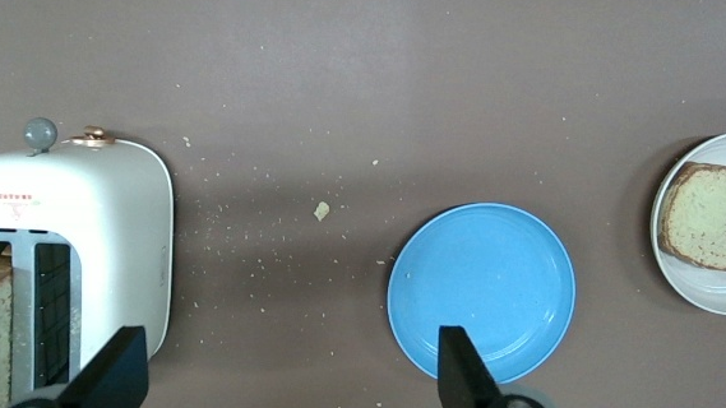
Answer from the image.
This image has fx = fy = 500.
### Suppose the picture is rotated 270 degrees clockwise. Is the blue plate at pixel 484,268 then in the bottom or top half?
top

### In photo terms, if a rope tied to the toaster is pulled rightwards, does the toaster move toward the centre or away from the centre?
toward the centre

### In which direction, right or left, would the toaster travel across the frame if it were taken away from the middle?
left

